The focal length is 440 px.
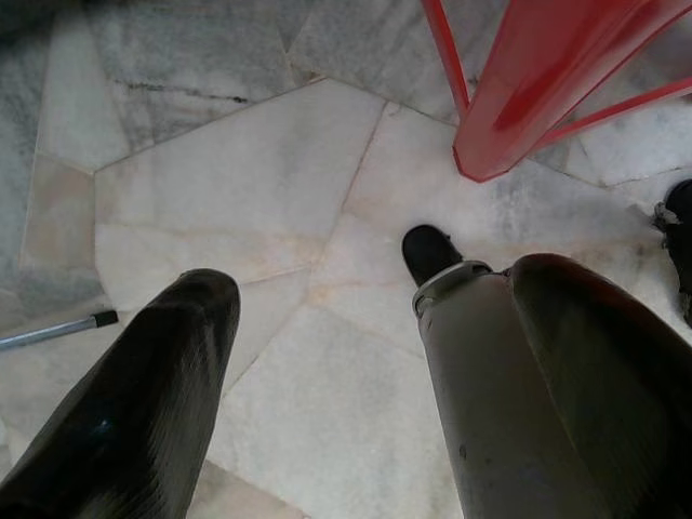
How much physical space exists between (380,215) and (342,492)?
435mm

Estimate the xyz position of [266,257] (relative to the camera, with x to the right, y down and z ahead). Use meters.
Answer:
(-0.129, -0.001, 0.665)

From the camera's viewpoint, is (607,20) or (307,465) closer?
(607,20)

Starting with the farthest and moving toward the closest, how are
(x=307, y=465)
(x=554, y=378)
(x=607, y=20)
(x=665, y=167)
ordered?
(x=307, y=465) → (x=665, y=167) → (x=607, y=20) → (x=554, y=378)

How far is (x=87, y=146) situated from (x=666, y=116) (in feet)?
2.773

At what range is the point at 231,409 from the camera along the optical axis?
704 millimetres

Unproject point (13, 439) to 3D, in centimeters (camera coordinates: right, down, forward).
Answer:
(-62.5, 33.4, 80.5)

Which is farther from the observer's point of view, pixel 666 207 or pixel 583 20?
pixel 666 207

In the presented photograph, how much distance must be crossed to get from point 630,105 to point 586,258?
8.36 inches

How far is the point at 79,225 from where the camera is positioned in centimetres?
71.9

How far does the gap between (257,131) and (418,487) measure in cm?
58.5

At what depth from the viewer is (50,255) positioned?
737mm

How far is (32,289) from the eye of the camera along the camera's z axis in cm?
75.2

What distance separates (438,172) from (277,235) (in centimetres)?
25.1

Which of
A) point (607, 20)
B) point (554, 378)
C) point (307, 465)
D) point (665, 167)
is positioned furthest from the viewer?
point (307, 465)

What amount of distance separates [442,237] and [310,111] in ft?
0.851

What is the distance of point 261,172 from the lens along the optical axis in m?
0.652

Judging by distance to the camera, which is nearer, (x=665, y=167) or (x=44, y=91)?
(x=665, y=167)

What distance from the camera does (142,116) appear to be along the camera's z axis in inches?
26.60

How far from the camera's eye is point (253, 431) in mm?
702

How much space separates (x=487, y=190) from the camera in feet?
1.998

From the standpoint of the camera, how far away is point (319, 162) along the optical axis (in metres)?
0.637

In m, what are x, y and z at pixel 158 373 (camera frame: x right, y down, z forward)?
(-0.028, 0.016, 0.062)
